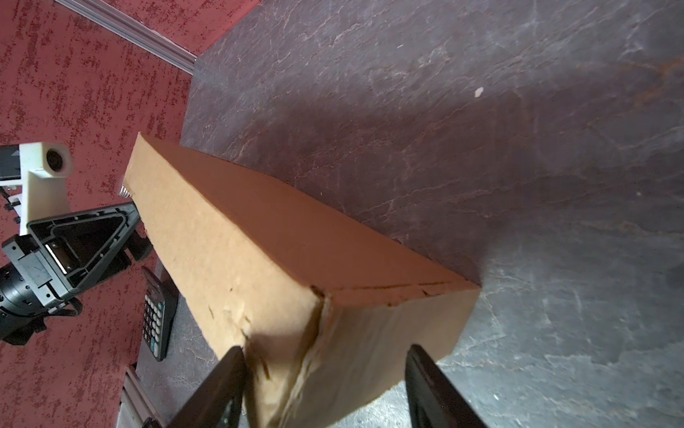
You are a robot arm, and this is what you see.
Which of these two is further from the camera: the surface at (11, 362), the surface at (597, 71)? the surface at (11, 362)
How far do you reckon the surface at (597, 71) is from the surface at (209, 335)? 10.1 in
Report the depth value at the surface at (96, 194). 22.2 in
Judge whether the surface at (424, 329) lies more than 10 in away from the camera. no
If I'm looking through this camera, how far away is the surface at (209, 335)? 4.4 in
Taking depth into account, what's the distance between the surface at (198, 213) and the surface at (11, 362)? 27.4 in
